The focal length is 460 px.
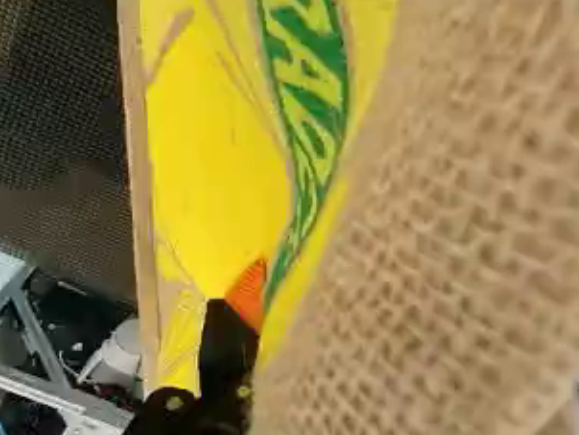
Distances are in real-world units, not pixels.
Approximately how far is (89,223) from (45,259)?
0.06m

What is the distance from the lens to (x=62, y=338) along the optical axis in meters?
0.71

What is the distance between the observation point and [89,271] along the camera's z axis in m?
0.42

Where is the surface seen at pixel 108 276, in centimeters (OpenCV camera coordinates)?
(-16.8, 5.5, 42.0)

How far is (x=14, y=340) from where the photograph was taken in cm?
62.8

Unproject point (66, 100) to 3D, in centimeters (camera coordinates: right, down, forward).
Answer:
(-17.4, -9.1, 34.7)

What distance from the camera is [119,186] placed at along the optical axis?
1.252ft

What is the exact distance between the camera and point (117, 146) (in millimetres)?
366

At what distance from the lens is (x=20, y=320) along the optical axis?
65.2 centimetres

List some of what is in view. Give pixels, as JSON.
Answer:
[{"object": "green leaf", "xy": [292, 39]}]

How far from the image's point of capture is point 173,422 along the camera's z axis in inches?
4.74

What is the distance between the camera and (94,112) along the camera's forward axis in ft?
1.16
